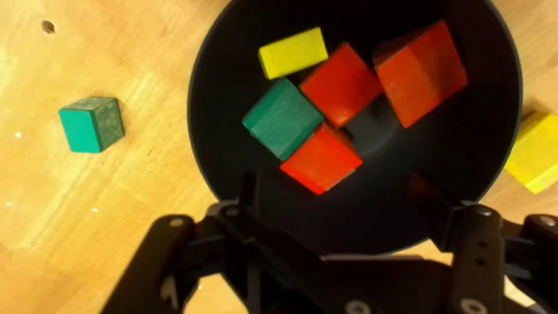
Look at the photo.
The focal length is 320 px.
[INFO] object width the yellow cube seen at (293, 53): 1.7 cm
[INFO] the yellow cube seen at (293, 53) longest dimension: 3.4 cm
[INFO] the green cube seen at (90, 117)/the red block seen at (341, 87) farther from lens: the green cube
